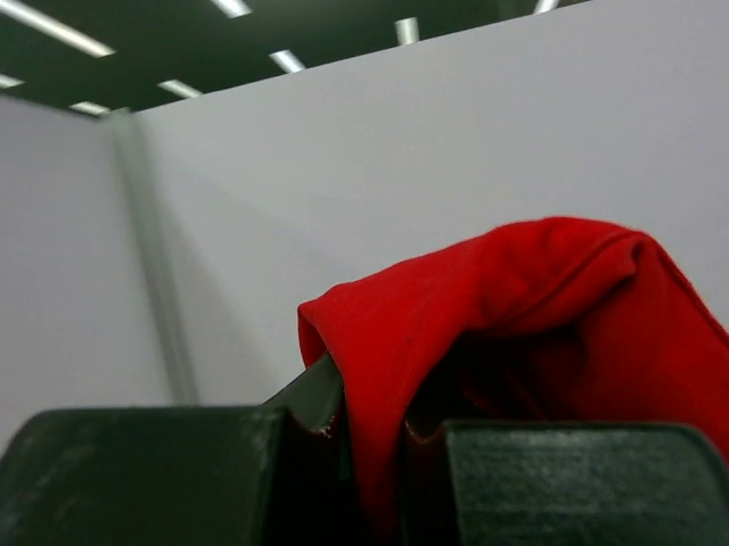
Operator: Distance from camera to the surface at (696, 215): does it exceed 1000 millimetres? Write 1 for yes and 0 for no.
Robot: 0
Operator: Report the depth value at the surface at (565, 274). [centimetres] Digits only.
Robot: 8.6
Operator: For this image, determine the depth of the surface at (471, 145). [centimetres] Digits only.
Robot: 55.7
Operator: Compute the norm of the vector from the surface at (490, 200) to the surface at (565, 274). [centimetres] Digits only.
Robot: 50.0
